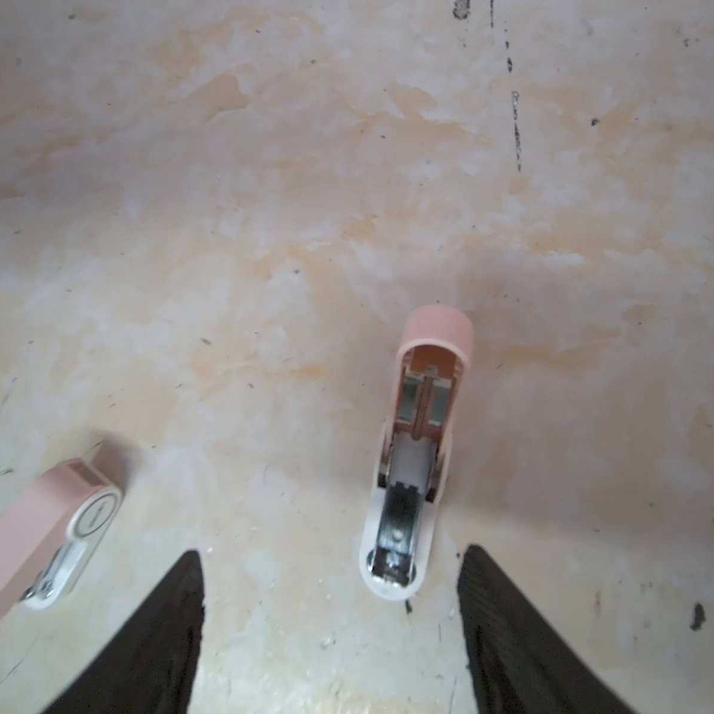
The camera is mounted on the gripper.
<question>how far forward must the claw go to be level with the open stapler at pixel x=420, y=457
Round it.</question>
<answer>6 centimetres</answer>
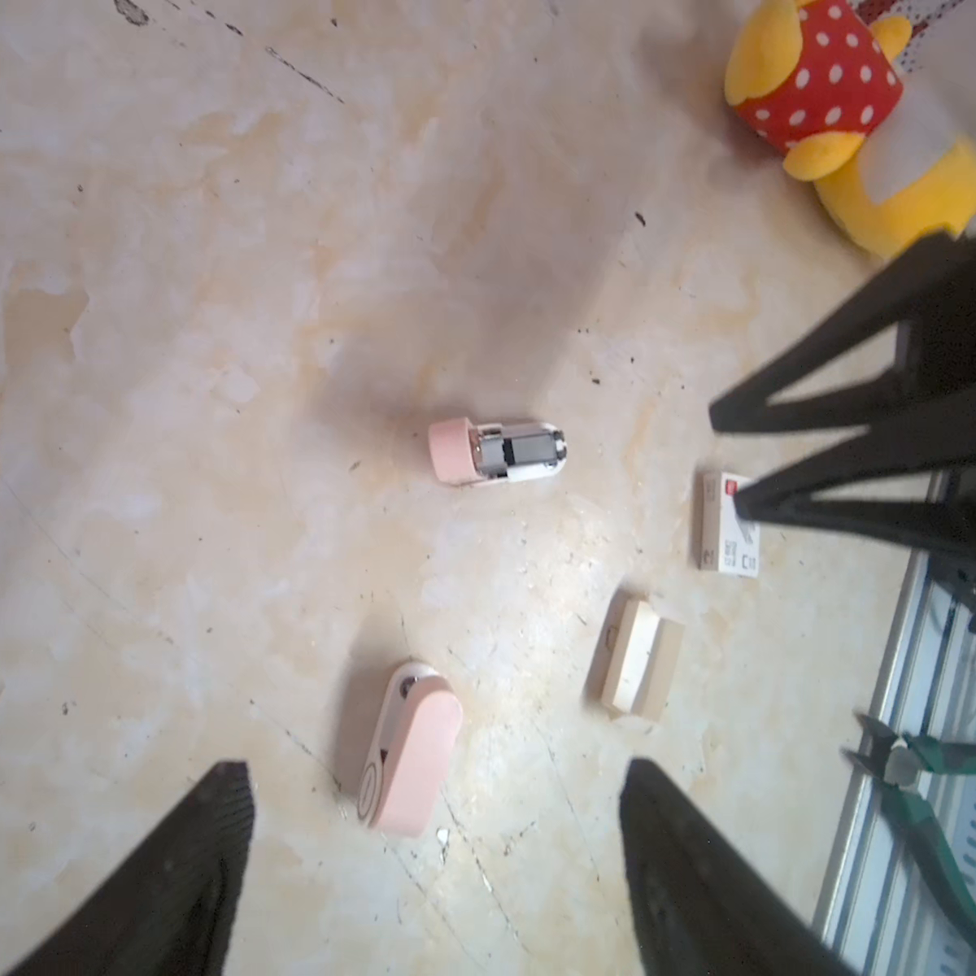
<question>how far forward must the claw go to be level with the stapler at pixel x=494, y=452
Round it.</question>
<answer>18 centimetres</answer>
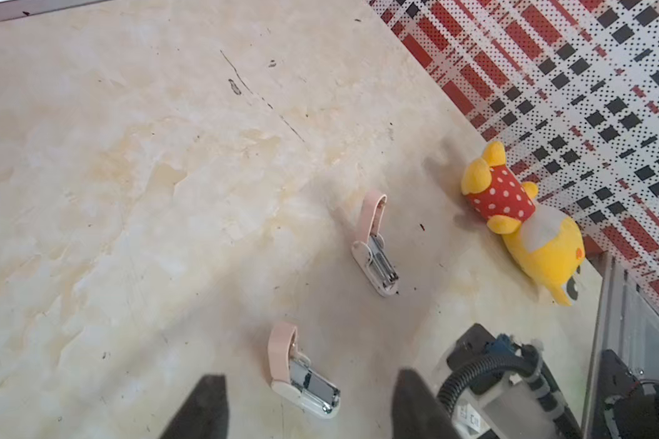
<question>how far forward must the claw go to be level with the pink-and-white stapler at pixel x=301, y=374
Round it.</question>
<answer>17 centimetres</answer>
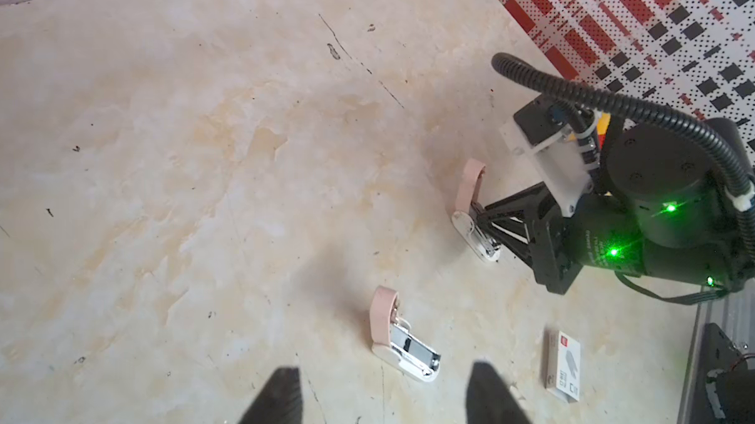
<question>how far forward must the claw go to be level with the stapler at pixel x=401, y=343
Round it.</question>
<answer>18 centimetres</answer>
